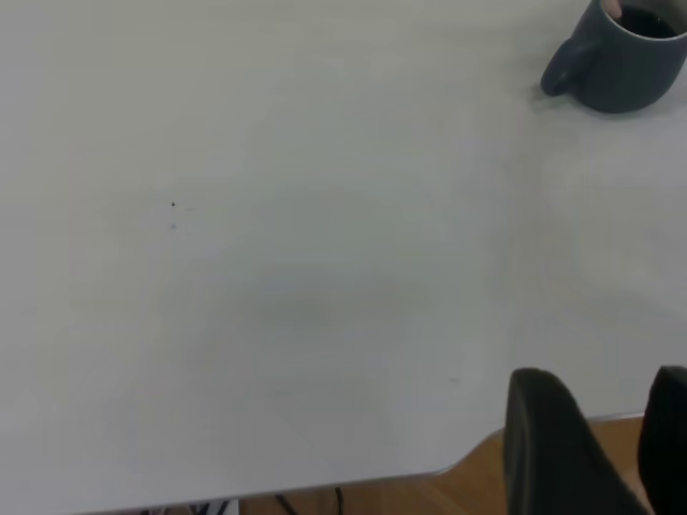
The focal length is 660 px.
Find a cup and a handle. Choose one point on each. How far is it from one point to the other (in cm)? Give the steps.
Cup: pixel (616, 64), depth: about 52.6 cm
Handle: pixel (575, 54), depth: about 52.5 cm
Offset across the image: about 3.4 cm
Depth offset = 52.6 - 52.5 = 0.1 cm
Distance = sqrt(offset across the image^2 + depth offset^2) = sqrt(3.4^2 + 0.1^2) = 3.4 cm
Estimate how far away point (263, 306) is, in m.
0.497
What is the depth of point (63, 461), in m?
0.449
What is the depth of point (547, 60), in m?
0.602
